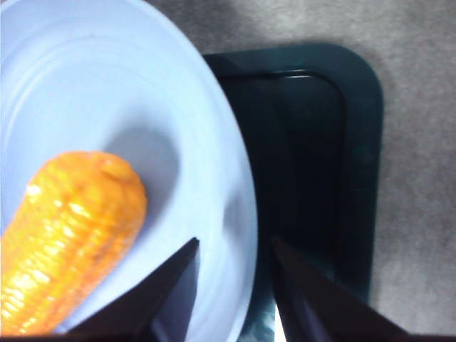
Query: Pushing the orange-yellow corn from its left side in the image, would it travel toward the edge or the middle of the photo?
Result: the middle
Query: If the gripper's shell got scuffed by the orange-yellow corn, which side, right or left in the camera's view, would the scuff least likely be on?
Result: right
Query: Once the photo is flipped top to bottom, which side of the frame holds the flat black tray @ (313, 164), right or left?
Result: right
Query: Which side edge, right or left, could the light-blue plate @ (107, 85) reach with the shorter sideways trip?
Result: left
